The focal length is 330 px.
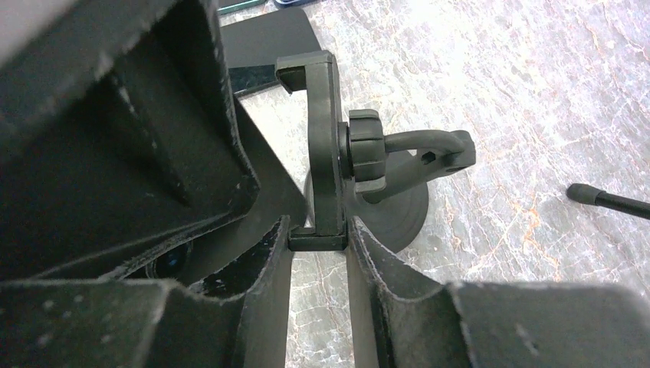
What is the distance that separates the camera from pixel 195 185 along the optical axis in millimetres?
88

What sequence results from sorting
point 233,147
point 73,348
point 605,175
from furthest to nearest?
point 605,175 → point 233,147 → point 73,348

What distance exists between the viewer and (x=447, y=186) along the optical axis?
0.315 metres

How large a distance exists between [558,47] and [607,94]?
71mm

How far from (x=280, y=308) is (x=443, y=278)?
24.8 cm

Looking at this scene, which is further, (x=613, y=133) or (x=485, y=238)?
(x=613, y=133)

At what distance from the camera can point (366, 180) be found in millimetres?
125

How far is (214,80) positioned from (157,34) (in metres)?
0.014

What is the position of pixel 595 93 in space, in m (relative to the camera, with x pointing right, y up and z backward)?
(0.288, 0.097, -0.347)

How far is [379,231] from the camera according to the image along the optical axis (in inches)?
11.37

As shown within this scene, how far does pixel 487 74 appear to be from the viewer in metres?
0.340

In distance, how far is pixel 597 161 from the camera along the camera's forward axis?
0.333 metres

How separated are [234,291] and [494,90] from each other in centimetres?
35.3

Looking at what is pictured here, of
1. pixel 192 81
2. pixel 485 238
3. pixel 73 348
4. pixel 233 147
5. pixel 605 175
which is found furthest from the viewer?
pixel 605 175

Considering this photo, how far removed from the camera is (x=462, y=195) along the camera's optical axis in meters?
0.315

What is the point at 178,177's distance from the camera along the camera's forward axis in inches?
3.16

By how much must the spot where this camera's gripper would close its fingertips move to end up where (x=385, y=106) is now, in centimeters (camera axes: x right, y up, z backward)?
(6.2, 9.3, -17.5)

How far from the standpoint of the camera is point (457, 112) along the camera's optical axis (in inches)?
13.00

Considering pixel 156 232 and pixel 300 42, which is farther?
pixel 300 42

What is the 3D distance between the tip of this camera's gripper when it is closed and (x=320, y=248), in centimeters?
2.5

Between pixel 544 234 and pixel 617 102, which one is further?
pixel 617 102

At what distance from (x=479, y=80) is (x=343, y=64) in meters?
0.142

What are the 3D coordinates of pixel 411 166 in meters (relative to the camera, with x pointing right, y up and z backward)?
(0.045, 0.009, -0.169)

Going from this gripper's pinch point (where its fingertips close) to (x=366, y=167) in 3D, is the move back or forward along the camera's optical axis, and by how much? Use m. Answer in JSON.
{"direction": "back", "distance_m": 0.029}

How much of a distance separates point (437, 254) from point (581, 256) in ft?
0.468

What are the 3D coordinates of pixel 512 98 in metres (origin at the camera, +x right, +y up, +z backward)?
(0.194, 0.089, -0.338)

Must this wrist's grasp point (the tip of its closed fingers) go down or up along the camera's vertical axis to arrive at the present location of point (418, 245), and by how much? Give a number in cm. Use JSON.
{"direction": "down", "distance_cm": 3.9}
